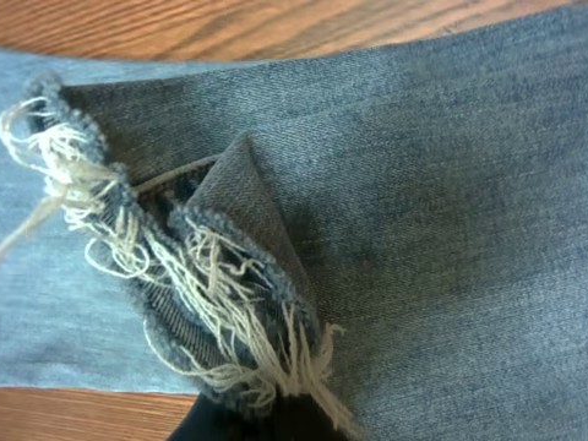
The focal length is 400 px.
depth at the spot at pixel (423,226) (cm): 19.4
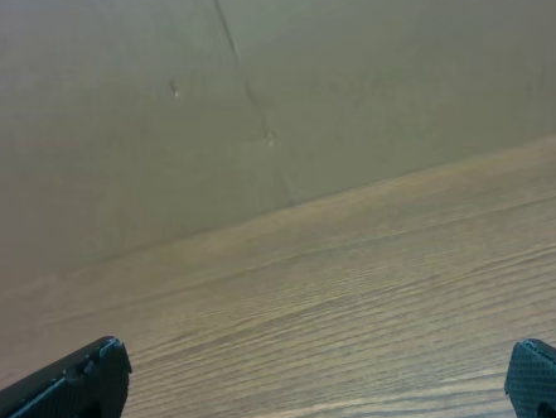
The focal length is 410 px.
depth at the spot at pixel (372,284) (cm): 40.7
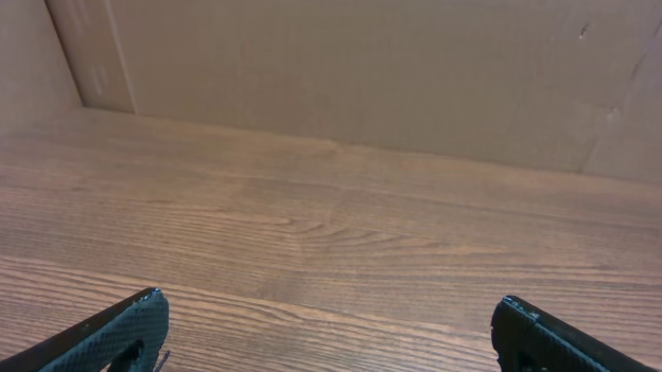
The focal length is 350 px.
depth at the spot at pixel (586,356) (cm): 6.2
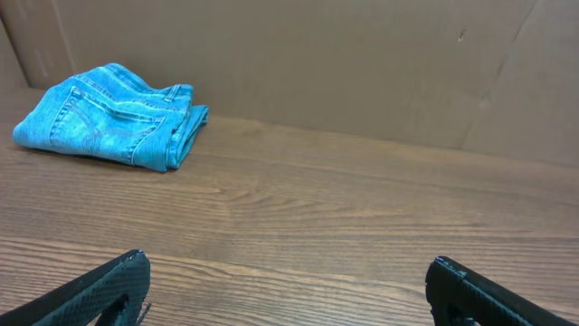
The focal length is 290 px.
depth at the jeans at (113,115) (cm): 42.5
